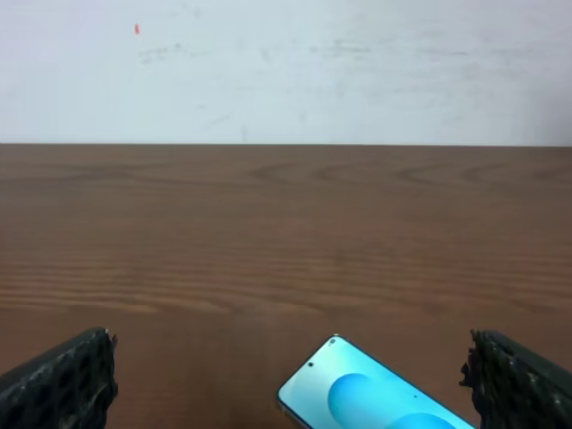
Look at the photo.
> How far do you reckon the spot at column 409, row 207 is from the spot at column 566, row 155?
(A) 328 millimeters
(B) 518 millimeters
A
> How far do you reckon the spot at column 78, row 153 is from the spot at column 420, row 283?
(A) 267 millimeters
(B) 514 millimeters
B
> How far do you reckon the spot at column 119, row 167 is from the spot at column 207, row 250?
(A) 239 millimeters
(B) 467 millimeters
A
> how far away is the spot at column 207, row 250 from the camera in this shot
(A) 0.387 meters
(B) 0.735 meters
A
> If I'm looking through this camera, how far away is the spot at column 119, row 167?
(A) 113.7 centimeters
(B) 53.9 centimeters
B
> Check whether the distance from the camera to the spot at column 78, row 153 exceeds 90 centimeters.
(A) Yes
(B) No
B
